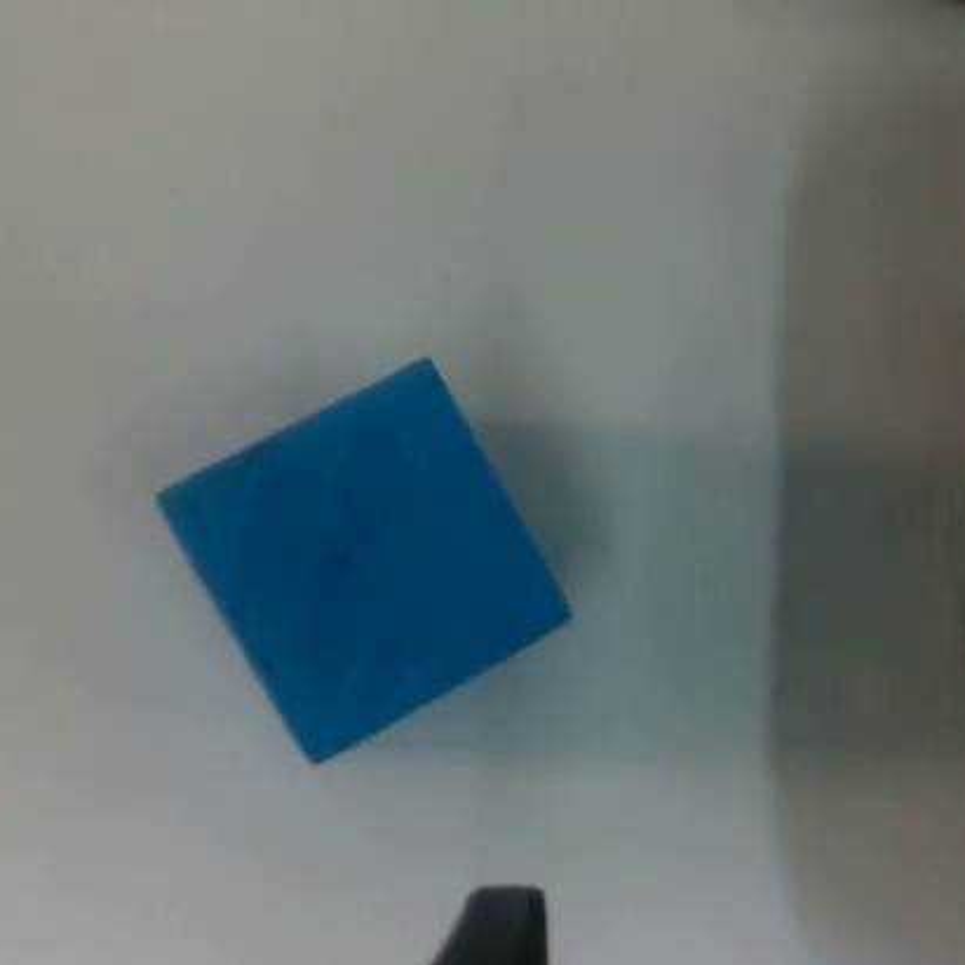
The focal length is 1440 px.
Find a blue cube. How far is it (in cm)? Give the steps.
Position in the image: (362, 555)
Edge pixels: (290, 425), (445, 694)
Span in pixels = √((445 - 290)² + (694 - 425)²) = 310 px
Actual span ≈ 5.0 cm
Depth = focal length × actual span / span in pixels = 1440 × 5.0 / 310 = 23.2 cm
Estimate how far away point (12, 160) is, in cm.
26.8
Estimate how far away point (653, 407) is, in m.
0.293
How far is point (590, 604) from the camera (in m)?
0.286
